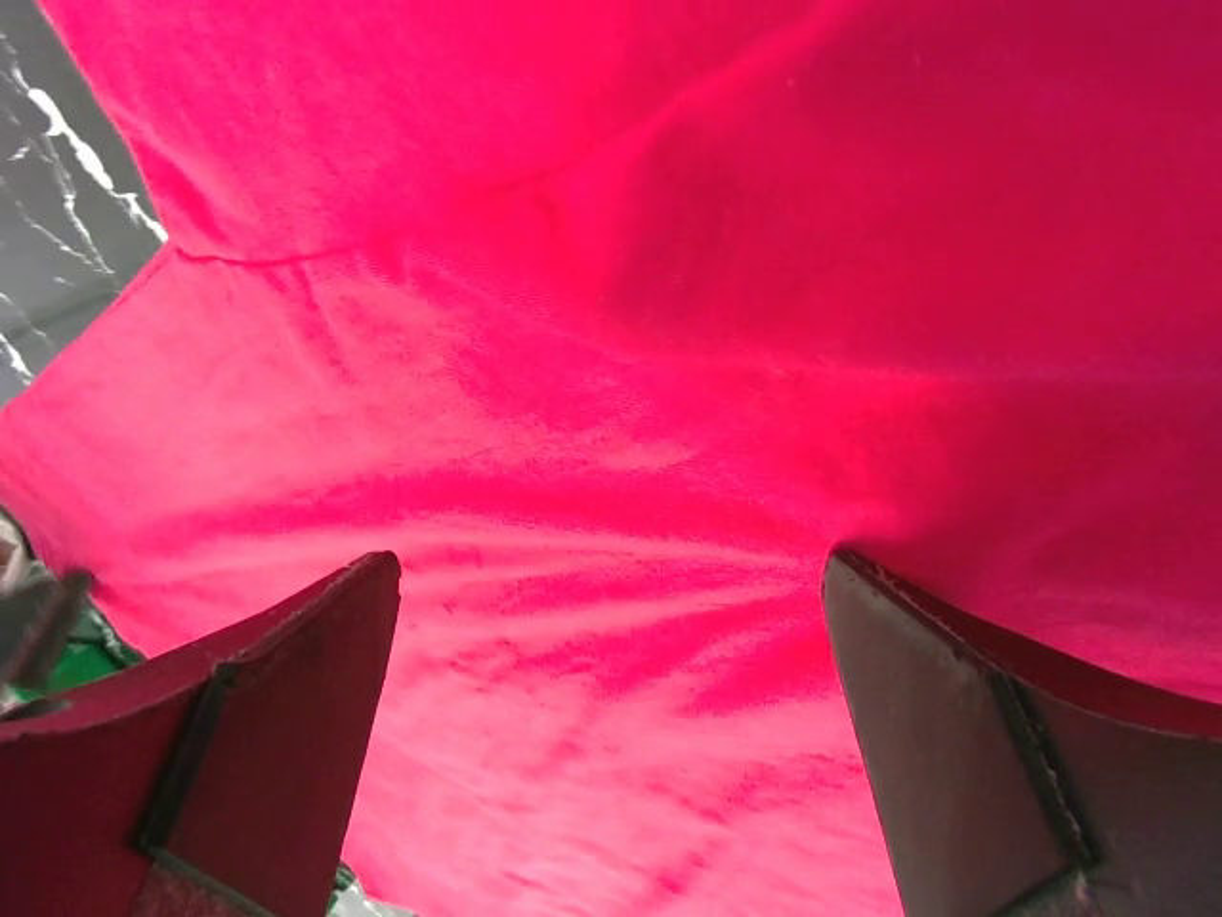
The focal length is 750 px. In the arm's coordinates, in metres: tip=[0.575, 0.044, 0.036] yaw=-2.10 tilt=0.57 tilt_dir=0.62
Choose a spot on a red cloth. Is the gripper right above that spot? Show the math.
Red cloth: pixel (604, 310)
Going straight down, the gripper lands at: (662, 500)
Offset right in the image ≈ -0.014 m
Offset up in the image ≈ 0.043 m
Image right, in the arm's axes = (cos(yaw), sin(yaw)) = (cos(-2.10), sin(-2.10)) = (-0.505, -0.863)
Image up, in the arm's axes = (-sin(yaw), cos(yaw)) = (0.863, -0.505)
Move = offset right × image right + offset up × image up = -0.014 × (-0.505, -0.863) + 0.043 × (0.863, -0.505) = (0.044, -0.010) m
Target = tip + move = (0.575, 0.044) + (0.044, -0.010) = (0.619, 0.034) m
Length of the move = √(0.044² + (-0.010)²) = 0.045 m
Lined up (within 0.02 m)? 0.045 ≥ 0.02, so no
